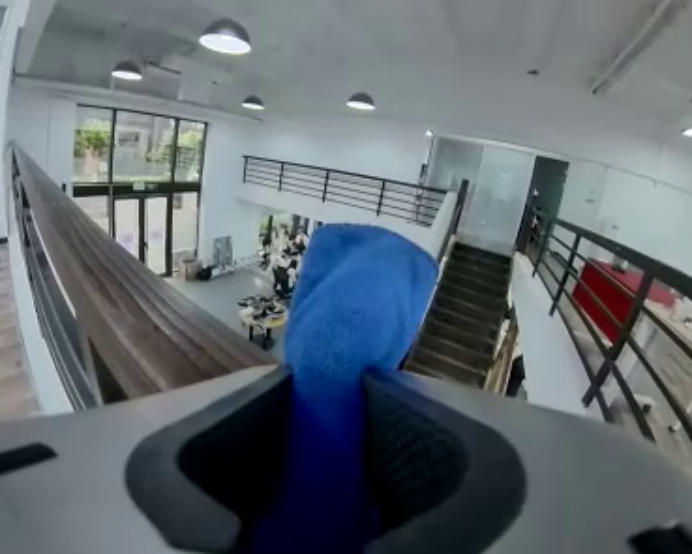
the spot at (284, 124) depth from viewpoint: 7.16 m
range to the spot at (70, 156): 3.96 m
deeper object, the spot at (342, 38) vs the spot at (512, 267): the spot at (512, 267)
